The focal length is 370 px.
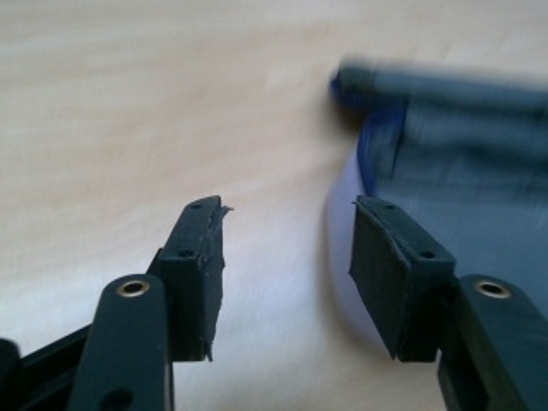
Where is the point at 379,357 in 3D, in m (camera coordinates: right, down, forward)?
(0.039, 0.056, 0.140)

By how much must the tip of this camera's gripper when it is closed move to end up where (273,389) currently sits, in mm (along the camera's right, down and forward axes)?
(-3, 57, 16)

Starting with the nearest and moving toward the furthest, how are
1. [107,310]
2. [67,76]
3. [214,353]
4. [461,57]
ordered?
[107,310], [214,353], [67,76], [461,57]

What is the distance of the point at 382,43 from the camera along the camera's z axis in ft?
0.98

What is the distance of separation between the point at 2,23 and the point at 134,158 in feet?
0.66

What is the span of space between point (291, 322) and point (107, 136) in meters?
0.15

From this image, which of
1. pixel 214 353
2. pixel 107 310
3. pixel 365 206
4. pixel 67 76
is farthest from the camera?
pixel 67 76

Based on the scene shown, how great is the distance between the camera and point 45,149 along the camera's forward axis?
195mm

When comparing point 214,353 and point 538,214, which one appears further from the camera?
point 538,214

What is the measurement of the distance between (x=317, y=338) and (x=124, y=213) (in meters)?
0.10

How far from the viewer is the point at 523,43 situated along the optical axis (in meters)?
0.31

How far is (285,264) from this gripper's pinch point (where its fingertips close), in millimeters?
52

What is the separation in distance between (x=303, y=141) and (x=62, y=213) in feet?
0.43

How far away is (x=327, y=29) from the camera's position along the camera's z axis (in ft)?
1.01

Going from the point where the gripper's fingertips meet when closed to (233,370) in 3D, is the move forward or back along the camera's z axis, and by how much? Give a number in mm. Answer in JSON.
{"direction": "forward", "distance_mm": 19}

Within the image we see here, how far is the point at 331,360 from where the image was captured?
138 millimetres

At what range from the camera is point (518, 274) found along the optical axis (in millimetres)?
171

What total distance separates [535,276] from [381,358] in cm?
8.6

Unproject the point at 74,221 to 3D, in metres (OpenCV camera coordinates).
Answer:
(-0.093, 0.008, 0.167)

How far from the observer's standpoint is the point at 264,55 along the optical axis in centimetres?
27.5

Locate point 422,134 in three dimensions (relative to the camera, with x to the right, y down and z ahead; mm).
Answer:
(80, -38, 206)

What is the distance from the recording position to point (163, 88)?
24.0 centimetres

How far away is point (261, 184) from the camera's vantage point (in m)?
0.19

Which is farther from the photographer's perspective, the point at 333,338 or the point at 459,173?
the point at 459,173

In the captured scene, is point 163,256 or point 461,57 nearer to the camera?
point 163,256

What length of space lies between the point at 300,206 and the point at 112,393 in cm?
14.3

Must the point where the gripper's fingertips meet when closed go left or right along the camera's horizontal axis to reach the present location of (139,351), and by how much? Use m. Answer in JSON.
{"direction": "left", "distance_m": 0.023}
